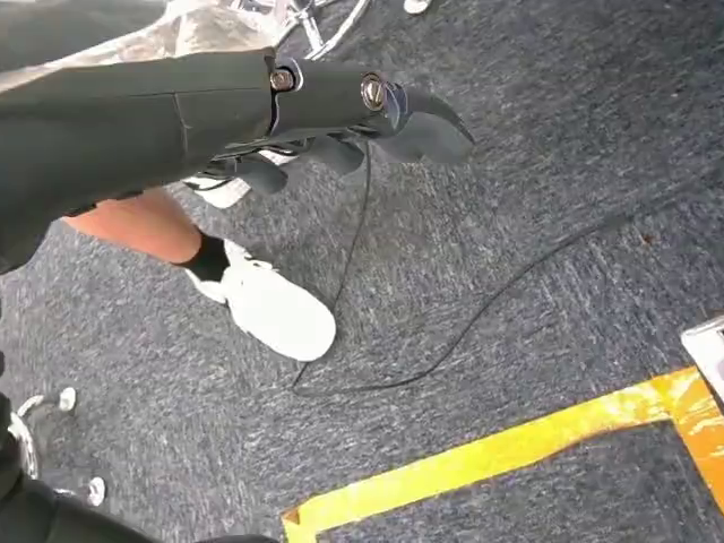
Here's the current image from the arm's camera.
Question: the spot at pixel column 585, row 158 vs the spot at pixel column 430, row 67, which is further away
A. the spot at pixel column 585, row 158
B. the spot at pixel column 430, row 67
Answer: B

Question: For this image, determine the depth of the spot at pixel column 23, row 318.
A. 99.8 centimetres
B. 139.7 centimetres
C. 71.3 centimetres
Answer: A

Question: How far away does the spot at pixel column 144, row 464 sit from the point where this was shot?
A. 45.8 centimetres
B. 130.1 centimetres
C. 77.2 centimetres
Answer: C

